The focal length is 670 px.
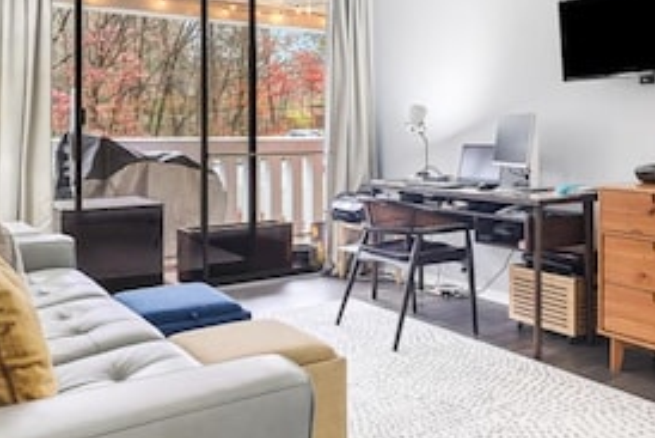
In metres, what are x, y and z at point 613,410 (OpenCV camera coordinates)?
(1.11, 0.72, 2.65)

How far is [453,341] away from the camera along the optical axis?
11.6 ft

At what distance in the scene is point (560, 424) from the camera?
2.54 meters

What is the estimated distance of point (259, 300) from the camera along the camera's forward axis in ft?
14.5

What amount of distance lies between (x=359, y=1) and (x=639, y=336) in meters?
3.25

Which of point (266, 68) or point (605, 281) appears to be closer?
point (605, 281)

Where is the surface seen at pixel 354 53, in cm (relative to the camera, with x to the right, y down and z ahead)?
(22, -129, 509)

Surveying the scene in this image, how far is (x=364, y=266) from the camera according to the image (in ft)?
16.9

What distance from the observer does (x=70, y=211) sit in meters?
3.96

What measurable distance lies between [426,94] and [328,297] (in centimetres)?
163

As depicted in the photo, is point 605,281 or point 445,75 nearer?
point 605,281

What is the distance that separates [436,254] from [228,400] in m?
2.40

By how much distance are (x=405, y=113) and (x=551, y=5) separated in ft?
4.86

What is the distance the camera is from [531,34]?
3.96 m

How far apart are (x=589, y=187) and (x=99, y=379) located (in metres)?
2.77

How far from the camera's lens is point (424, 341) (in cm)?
352

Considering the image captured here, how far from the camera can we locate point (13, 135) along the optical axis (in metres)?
3.88

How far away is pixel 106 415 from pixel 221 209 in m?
3.71

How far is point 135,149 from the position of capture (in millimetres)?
4453

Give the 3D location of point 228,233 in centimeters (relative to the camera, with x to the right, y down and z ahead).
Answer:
(-69, 8, 487)
